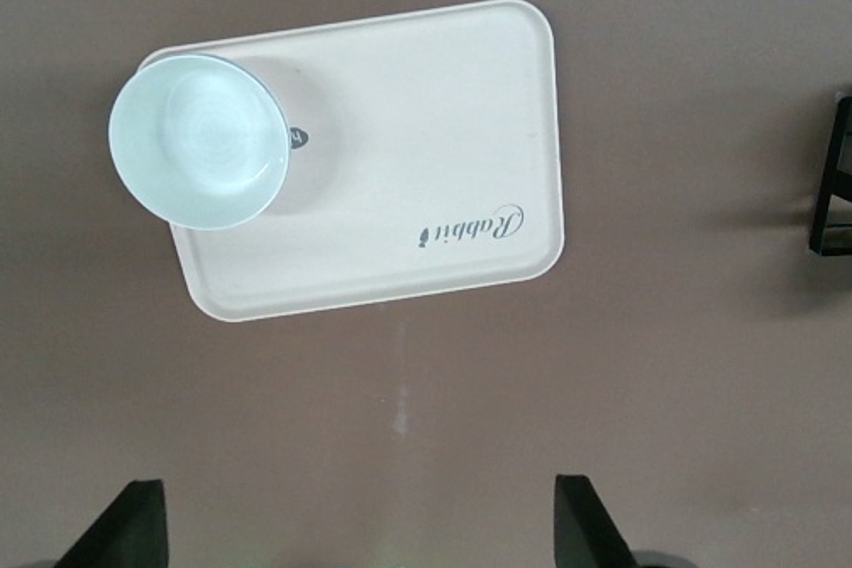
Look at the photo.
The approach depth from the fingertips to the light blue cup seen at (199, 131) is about 32.2 cm.
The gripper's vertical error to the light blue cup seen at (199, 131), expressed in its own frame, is 11.4 cm up.
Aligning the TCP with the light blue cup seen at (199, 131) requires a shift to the left.
